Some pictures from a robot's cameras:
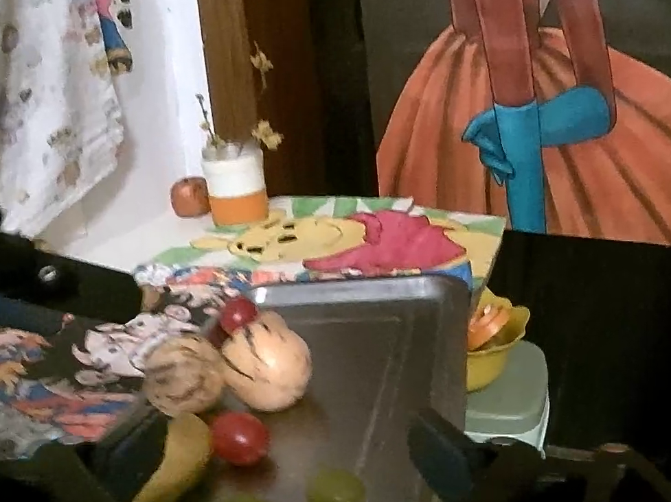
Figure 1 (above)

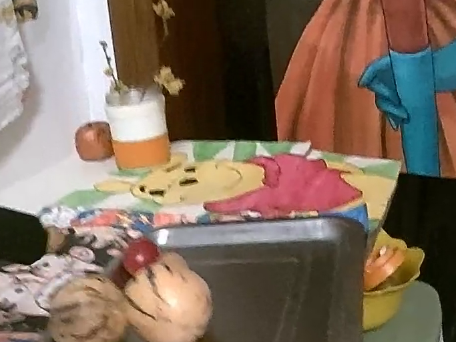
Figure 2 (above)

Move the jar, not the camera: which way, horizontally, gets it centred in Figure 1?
right
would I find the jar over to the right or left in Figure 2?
left
